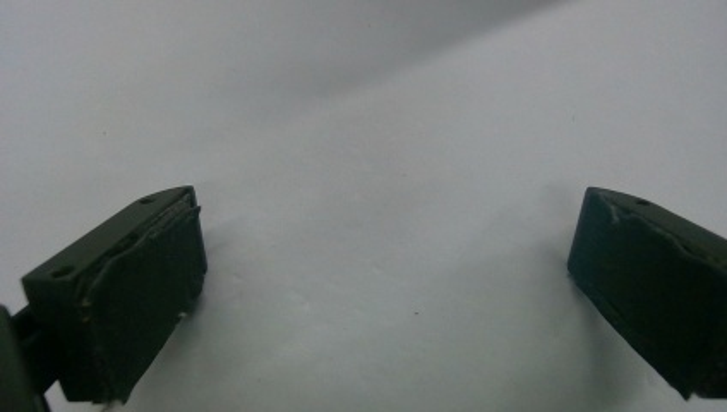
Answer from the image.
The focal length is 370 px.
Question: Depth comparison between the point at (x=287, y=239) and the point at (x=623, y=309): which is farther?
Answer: point at (x=287, y=239)

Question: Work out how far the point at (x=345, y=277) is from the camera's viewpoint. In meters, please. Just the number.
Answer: 0.097

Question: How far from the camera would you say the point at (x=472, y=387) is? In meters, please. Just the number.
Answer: 0.087

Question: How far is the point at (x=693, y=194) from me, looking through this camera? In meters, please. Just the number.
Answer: 0.107

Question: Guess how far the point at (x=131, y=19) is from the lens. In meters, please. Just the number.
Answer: 0.131

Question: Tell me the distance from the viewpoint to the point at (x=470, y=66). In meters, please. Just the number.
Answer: 0.124

